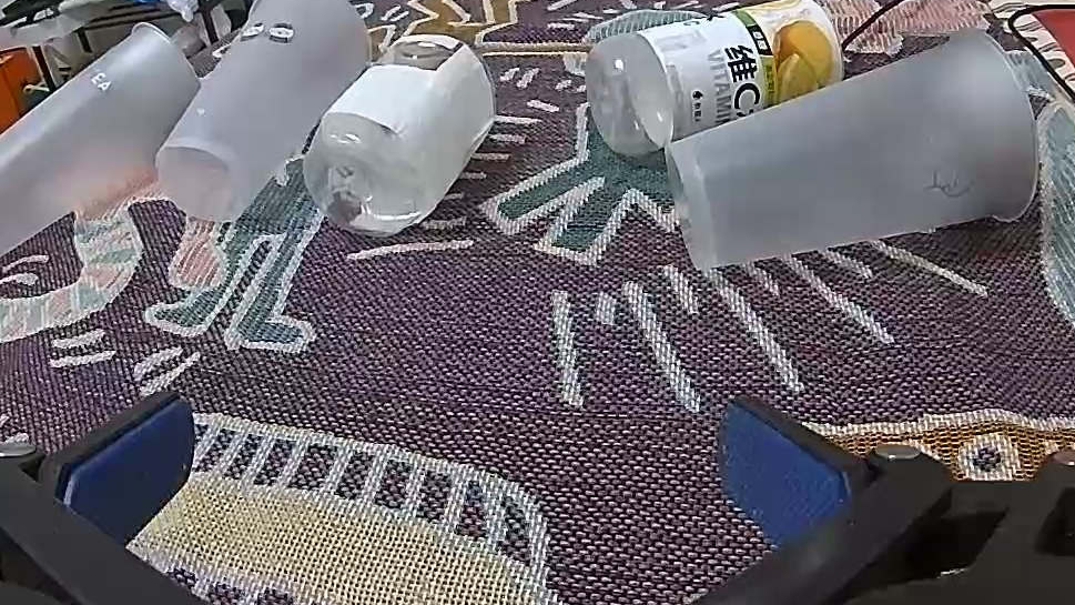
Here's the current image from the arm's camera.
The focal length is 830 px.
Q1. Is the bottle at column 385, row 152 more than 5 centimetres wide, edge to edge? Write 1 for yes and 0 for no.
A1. 1

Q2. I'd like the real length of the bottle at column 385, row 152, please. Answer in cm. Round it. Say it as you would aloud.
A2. eleven centimetres

